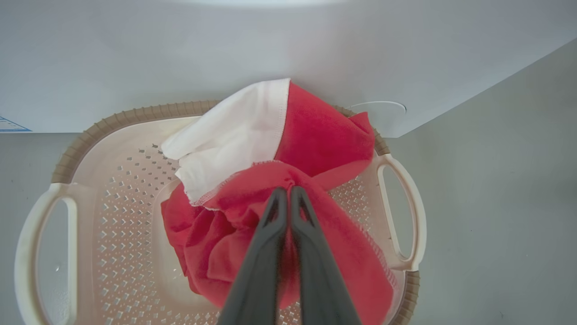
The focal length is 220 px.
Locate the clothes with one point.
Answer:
(325, 135)

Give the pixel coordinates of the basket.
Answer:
[135,112]

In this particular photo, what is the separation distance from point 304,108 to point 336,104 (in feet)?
0.214

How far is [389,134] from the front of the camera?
1.145ft

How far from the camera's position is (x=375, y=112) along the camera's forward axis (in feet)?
0.922

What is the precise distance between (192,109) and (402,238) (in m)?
0.407

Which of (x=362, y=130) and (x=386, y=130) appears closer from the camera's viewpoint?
(x=362, y=130)

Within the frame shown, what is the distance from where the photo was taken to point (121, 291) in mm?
203

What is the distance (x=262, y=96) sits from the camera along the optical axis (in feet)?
0.734

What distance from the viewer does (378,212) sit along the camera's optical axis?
260 millimetres

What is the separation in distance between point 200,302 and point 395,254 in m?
0.225

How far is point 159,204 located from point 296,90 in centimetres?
22.2

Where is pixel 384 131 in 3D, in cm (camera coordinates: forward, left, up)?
(33.6, -14.7, 6.5)

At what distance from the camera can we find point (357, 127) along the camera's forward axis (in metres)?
0.232

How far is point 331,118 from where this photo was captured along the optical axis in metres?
0.224

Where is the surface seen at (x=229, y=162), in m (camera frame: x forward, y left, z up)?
(0.235, 0.063, 0.011)

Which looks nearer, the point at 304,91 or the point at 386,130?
the point at 304,91

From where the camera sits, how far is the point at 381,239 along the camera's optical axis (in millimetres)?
249
